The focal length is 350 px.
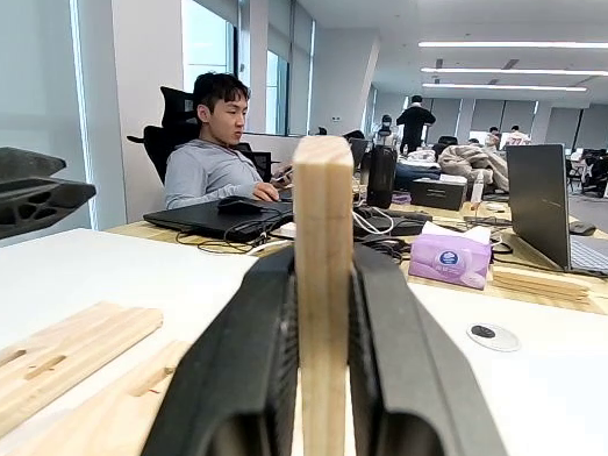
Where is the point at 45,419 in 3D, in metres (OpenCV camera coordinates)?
(-0.183, 0.136, 0.258)

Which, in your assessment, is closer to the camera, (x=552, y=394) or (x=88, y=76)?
(x=552, y=394)

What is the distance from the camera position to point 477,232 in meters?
0.601

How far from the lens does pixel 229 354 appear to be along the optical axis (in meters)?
0.062

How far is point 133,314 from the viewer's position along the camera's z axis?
0.370 m

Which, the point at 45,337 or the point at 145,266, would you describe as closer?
the point at 45,337

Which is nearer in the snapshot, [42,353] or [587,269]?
[42,353]

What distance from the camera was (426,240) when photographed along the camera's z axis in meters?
0.585

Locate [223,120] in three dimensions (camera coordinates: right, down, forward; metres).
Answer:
(-0.301, -0.405, 1.353)

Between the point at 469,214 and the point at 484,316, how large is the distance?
0.829m

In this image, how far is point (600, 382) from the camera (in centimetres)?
32.0

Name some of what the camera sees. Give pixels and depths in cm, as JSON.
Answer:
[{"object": "wooden bar", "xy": [322, 222], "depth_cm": 7.7}]

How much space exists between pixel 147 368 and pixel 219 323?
25.5 cm

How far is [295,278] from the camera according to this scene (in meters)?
0.083

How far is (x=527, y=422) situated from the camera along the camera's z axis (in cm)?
26.9

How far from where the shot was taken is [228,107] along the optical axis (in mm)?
1343

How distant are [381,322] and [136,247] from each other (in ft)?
2.120

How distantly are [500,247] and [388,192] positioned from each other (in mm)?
461
